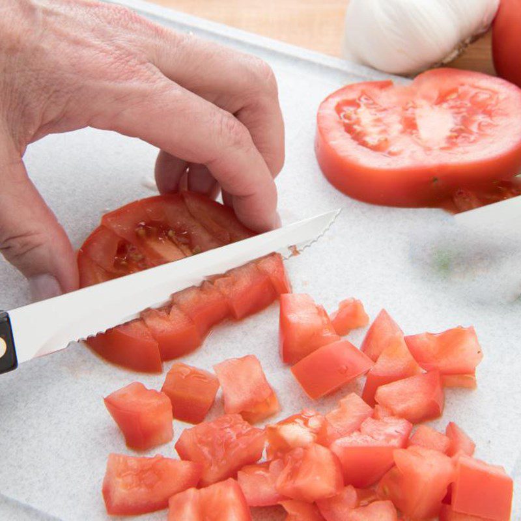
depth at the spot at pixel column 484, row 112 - 0.535 m
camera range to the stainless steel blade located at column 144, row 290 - 0.445 m
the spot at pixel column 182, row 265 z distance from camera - 0.454 m
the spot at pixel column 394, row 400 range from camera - 0.427 m
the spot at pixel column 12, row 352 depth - 0.406 m
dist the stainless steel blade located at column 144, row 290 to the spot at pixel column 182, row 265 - 0.018 m
